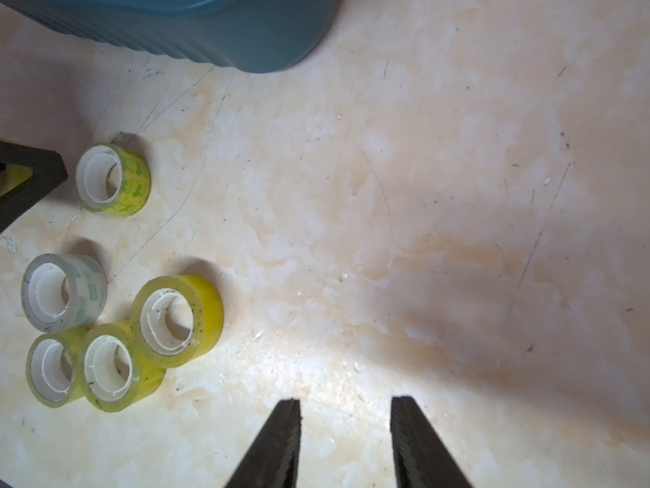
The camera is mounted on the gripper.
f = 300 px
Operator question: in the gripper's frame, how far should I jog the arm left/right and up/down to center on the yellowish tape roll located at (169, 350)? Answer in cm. Left by 10 centimetres and down by 3 centimetres.
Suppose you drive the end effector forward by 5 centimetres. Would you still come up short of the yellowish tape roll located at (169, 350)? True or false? True.
